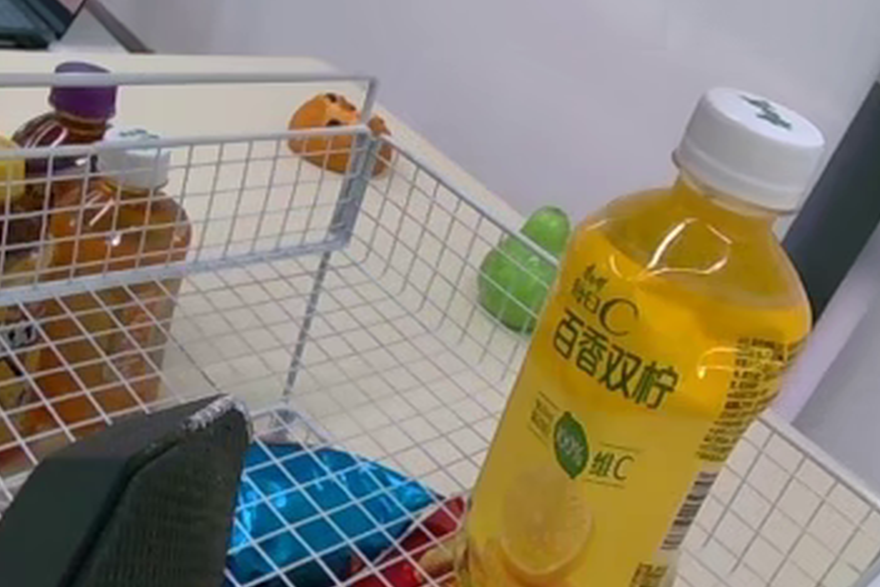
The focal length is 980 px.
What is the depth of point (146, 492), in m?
0.073
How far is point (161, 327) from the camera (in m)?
0.429
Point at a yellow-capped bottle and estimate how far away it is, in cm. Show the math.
Pixel: (675, 319)
Edge pixels: (539, 323), (747, 428)
Apparent size = √((747 − 539)² + (428 − 323)²) = 233 px
Actual size ≈ 5.4 cm
Distance = focal length × actual size / apparent size = 980 × 5.4 / 233 = 22.7 cm
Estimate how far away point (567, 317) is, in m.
0.225
